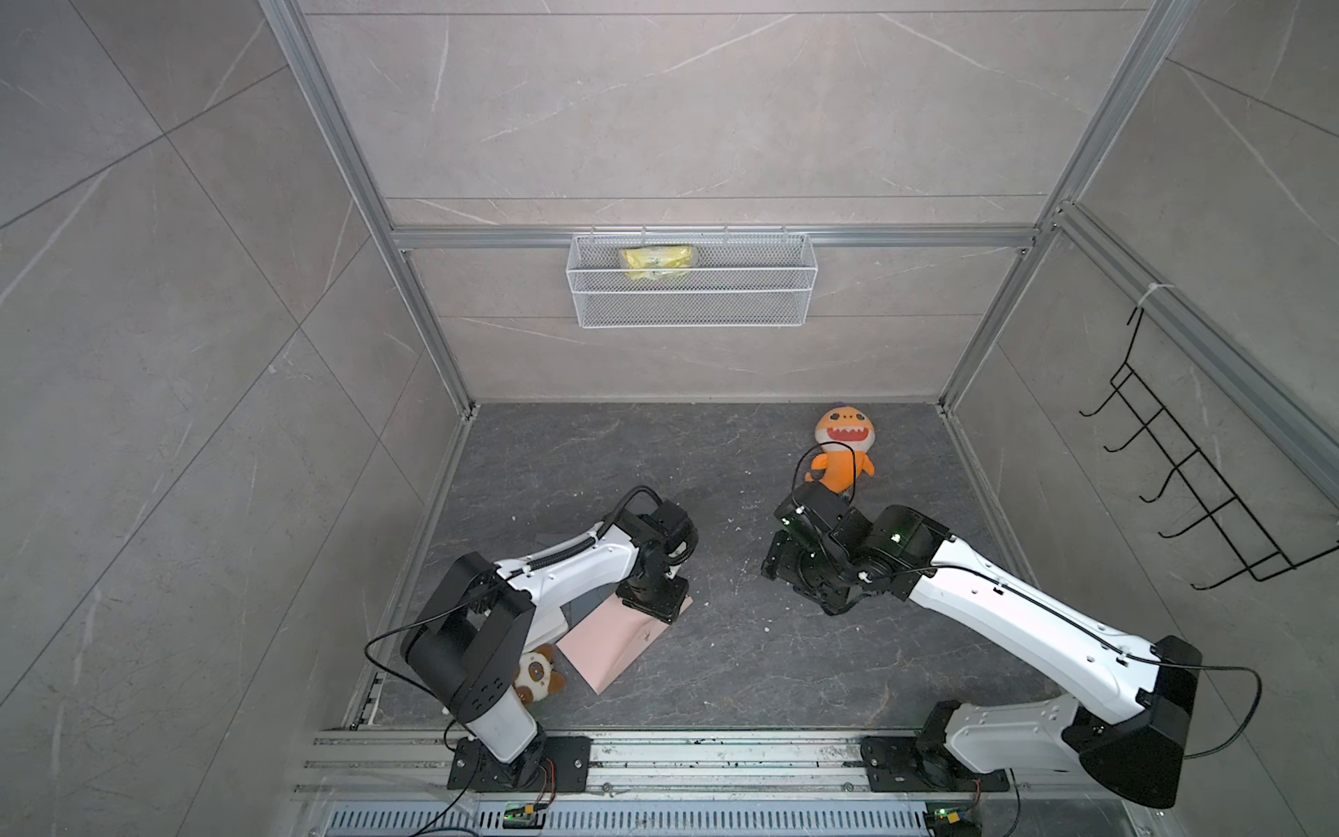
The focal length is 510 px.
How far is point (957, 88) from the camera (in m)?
0.77
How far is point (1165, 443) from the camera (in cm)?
72.6
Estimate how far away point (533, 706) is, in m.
0.80
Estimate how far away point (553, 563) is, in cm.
53.1
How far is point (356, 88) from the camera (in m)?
0.78
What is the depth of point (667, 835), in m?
0.70
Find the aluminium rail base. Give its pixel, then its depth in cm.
(351, 784), 74.7 cm
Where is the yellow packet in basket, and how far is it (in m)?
(660, 264), 0.853 m
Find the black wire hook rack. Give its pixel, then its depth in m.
(1262, 560), 0.590 m
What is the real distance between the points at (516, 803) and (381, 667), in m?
0.41
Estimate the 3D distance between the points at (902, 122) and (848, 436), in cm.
55.9
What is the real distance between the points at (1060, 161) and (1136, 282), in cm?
26.8
